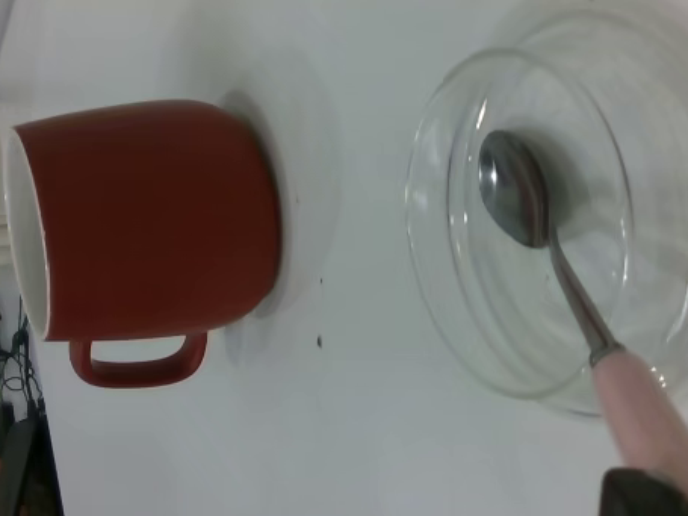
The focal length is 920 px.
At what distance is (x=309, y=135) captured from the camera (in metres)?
0.32

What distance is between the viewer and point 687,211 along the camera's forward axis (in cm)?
18.2

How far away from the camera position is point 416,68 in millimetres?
258

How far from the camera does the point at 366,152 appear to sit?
0.943ft

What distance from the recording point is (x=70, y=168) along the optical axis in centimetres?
31.3

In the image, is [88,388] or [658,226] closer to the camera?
[658,226]

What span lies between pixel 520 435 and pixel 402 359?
0.06m

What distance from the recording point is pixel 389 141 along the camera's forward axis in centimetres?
27.5

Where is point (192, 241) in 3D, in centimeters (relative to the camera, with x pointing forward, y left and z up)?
(32.8, 5.4, 0.6)

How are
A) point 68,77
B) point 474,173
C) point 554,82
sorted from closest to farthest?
1. point 554,82
2. point 474,173
3. point 68,77

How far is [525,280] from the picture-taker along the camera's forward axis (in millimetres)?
227

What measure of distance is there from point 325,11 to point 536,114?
10.7 centimetres

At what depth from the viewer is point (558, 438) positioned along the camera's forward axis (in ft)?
0.73

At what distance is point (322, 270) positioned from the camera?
0.33 meters

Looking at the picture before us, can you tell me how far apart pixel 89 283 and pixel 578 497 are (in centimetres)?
17.8

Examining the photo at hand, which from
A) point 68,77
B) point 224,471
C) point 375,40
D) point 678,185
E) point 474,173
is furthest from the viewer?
point 68,77

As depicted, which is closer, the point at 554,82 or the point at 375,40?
the point at 554,82

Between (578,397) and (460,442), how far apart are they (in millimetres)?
54

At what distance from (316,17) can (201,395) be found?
229mm

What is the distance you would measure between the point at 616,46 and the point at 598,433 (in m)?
0.09

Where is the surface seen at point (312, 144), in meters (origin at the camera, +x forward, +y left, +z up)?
(0.320, 0.011, 0.039)

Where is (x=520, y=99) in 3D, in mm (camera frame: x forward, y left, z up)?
(221, -42, 38)
